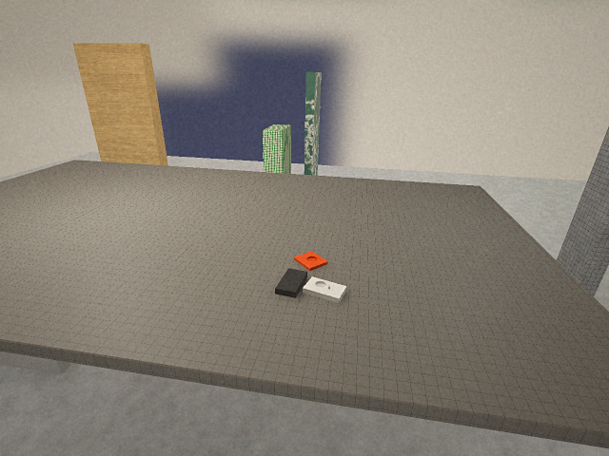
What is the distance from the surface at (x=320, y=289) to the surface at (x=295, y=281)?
About 5.7 cm.
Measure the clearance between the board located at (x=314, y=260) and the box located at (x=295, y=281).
About 2.6 cm.
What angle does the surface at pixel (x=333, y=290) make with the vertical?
About 89°.
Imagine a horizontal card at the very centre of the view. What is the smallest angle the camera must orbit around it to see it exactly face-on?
About 65°.
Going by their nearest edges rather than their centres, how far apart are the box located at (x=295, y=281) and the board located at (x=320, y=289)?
About 0.7 cm.
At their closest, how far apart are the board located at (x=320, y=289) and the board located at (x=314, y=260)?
About 4.0 cm.
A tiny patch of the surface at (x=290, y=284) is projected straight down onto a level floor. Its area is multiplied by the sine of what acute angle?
About 90°.
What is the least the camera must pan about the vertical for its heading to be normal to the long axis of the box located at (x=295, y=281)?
About 73°.
